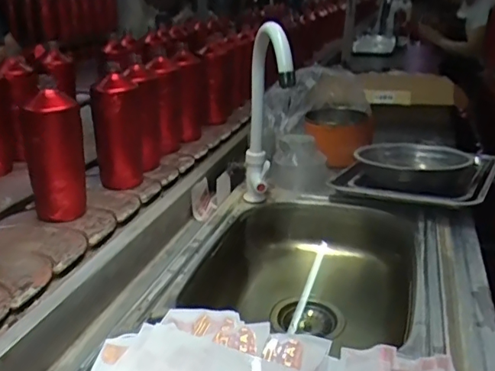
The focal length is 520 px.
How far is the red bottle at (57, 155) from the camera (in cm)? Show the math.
Opposite edges: (46, 88), (63, 222)
Physical size ≈ 20.1 cm
Size in pixels = sqrt((63 - 46)^2 + (222 - 88)^2) = 135 px
Distance = focal length * physical size / size in pixels = 520 * 20.1 / 135 = 77.4 cm
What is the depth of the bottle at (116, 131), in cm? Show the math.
Opposite edges: (113, 72), (120, 189)
Physical size ≈ 20.4 cm
Size in pixels = sqrt((120 - 113)^2 + (189 - 72)^2) = 117 px
Distance = focal length * physical size / size in pixels = 520 * 20.4 / 117 = 90.7 cm
